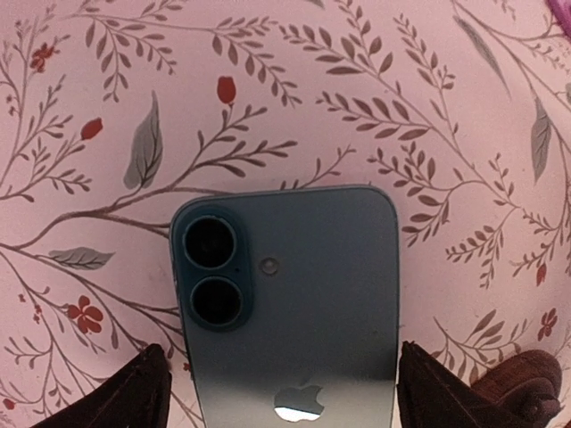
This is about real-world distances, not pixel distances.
Going straight from pixel (382,407) to pixel (107,110) covers 0.151 m.
Seen from the camera, pixel (382,407) lies at a depth of 0.097 m.
Measured in 3D, the distance from pixel (290,136) to pixel (438,84) is 0.061 m.
Pixel (438,84) has a depth from the camera of 0.097 m.
